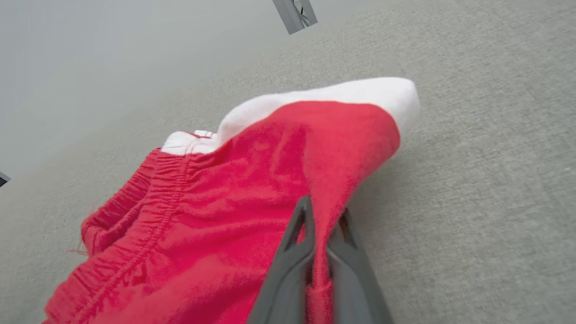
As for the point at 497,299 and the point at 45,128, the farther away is the point at 45,128.
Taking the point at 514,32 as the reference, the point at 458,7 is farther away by 52 millimeters.
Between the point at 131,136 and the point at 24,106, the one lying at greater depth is the point at 24,106.
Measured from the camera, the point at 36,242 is 274 millimeters away.
